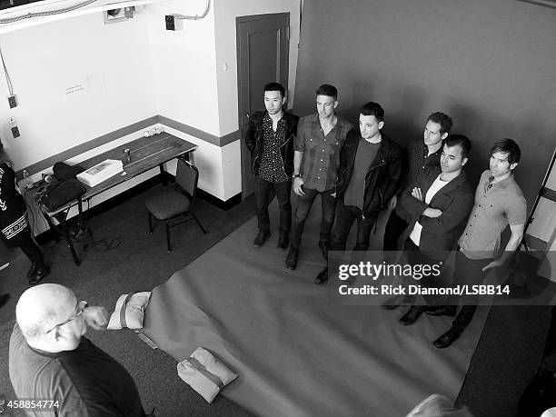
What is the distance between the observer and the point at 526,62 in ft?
9.67

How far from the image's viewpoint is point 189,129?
14.5 feet

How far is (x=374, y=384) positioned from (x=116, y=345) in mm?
1816

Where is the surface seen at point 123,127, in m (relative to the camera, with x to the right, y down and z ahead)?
(-1.57, -0.82, 4.39)

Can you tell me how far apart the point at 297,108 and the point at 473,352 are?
262 centimetres

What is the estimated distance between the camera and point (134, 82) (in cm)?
433

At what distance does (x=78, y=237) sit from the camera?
3.96 meters

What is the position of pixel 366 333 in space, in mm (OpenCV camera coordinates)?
(656, 929, 3215)

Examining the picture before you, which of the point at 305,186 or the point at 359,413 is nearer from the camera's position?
the point at 359,413

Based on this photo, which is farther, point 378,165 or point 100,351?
point 378,165

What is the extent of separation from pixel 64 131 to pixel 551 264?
4.34 meters

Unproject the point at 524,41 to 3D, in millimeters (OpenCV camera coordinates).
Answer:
(1659, -1124, 2918)

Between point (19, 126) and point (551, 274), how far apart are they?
179 inches

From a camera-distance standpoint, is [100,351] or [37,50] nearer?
[100,351]

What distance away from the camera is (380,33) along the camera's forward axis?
3549 millimetres

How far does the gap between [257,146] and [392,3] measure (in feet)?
5.10

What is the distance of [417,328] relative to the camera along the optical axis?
3250 millimetres

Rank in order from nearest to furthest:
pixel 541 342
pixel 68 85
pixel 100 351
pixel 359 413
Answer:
pixel 100 351, pixel 359 413, pixel 541 342, pixel 68 85

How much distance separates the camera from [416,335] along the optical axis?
3189 mm

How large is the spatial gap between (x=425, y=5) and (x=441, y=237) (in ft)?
5.80

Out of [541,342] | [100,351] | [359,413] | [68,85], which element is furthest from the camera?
[68,85]

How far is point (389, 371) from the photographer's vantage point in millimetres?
2934

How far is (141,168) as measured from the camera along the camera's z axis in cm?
400
